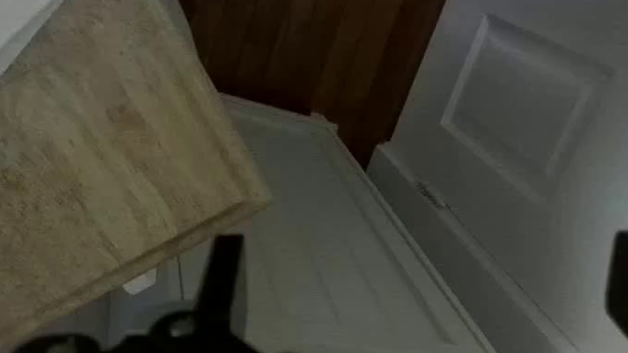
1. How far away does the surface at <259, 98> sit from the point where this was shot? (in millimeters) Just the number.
1430
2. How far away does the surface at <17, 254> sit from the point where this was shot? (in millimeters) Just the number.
442
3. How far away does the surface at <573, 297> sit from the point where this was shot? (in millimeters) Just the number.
934
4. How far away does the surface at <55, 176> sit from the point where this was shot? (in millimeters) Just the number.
426
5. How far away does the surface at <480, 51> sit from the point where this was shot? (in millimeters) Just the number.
1283
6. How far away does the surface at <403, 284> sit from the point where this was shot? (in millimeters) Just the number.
877
